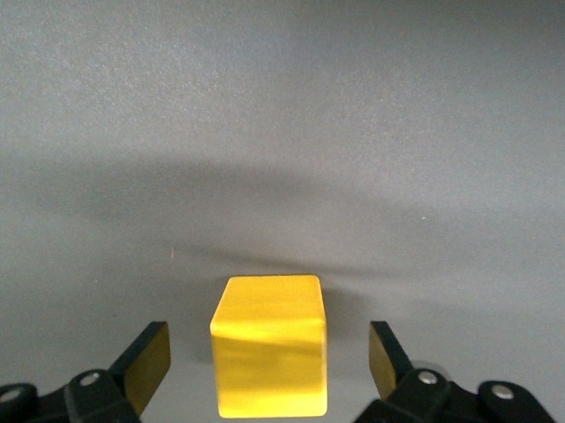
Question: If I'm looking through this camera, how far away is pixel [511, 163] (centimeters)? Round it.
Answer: 18 centimeters.

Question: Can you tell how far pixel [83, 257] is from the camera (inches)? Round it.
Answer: 8 inches.

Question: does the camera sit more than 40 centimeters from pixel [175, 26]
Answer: Nope.

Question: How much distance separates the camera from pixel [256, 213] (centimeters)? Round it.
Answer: 19 centimeters.

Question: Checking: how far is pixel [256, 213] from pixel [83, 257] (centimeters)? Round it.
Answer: 10 centimeters.

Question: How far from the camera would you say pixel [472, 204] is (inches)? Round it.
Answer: 7 inches.

